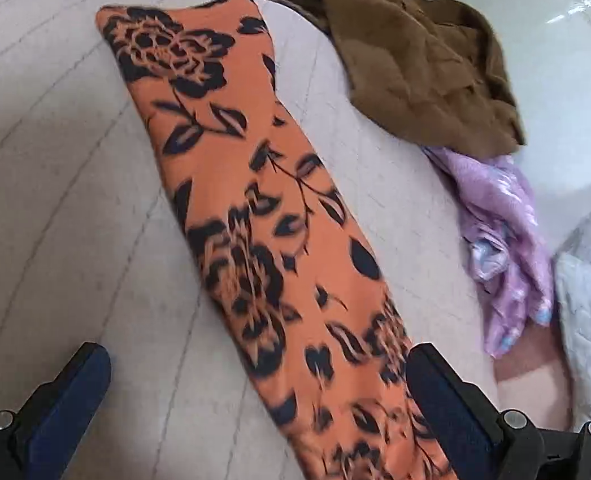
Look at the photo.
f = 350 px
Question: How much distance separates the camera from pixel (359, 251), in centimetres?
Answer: approx. 22.3 centimetres

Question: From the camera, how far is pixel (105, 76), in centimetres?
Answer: approx. 12.9 centimetres

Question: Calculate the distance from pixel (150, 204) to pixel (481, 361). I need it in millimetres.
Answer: approx. 450 millimetres

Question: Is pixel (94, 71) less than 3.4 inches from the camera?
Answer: nope

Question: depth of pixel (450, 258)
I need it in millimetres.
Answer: approx. 380 millimetres

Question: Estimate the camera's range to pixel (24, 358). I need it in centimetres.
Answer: approx. 7.8 centimetres

